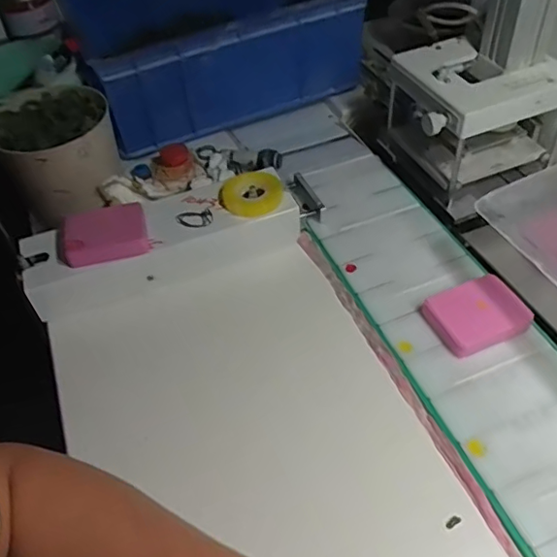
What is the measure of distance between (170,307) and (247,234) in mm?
100

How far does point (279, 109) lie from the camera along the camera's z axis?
711mm

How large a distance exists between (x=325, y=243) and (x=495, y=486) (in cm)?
26.0

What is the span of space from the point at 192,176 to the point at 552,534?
432mm

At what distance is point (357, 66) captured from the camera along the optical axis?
0.728 meters

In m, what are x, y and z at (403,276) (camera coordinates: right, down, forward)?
(0.112, -0.002, 0.505)

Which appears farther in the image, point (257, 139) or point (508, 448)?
point (257, 139)

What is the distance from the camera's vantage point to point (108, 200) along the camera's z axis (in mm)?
533

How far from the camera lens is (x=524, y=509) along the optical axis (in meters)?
0.366

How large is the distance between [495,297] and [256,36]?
1.256 ft

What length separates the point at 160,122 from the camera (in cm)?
67.7

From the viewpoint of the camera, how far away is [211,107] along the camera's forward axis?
0.668 meters

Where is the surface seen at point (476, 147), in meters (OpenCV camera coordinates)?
(0.205, -0.136, 0.583)

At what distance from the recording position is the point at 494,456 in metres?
0.390

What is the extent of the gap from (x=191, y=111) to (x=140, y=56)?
108 mm

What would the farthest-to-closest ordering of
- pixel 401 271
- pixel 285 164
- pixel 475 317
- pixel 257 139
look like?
pixel 257 139
pixel 285 164
pixel 401 271
pixel 475 317

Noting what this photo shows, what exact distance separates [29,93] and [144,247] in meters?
0.204

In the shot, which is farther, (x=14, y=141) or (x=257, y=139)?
(x=257, y=139)

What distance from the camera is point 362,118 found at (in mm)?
727

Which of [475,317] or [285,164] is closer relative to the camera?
[475,317]

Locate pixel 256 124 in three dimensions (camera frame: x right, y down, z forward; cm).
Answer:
(-2.8, -19.5, 70.8)

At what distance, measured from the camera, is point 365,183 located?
0.594m

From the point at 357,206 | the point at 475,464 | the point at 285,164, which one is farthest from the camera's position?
the point at 285,164
